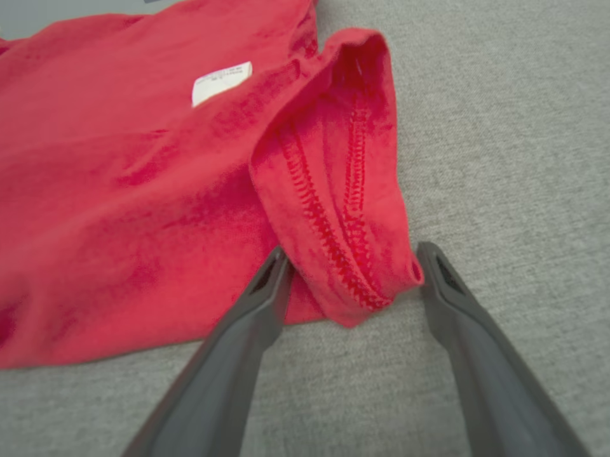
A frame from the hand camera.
Prompt: How far from the camera would you say the spot at pixel <256, 215> is? Tell me briefly.
Response: Looks like 109 mm.

Prompt: At what distance from the camera does the spot at pixel <127, 374> appear? Tell me briefly.
Response: It's roughly 97 mm from the lens.

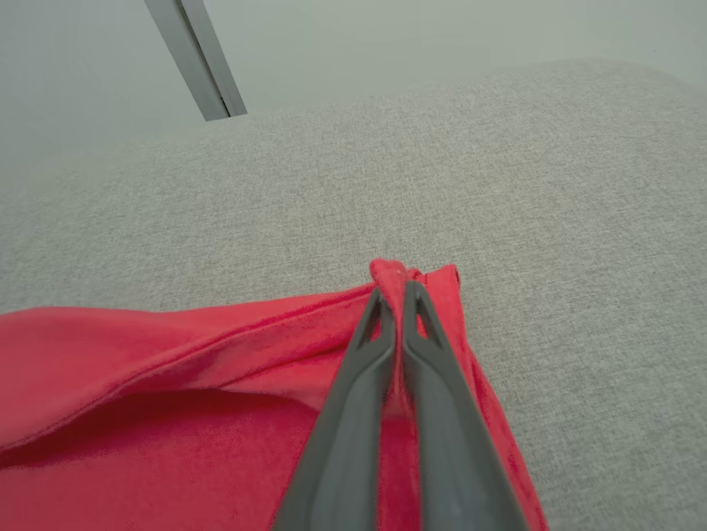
Prompt: How far from the camera would you say the spot at pixel <313, 248> is? Tell me briefly.
Response: Looks like 203 mm.

Prompt: At what distance from the camera does the spot at pixel <280, 94> appear? Tell me briefly.
Response: It's roughly 626 mm from the lens.

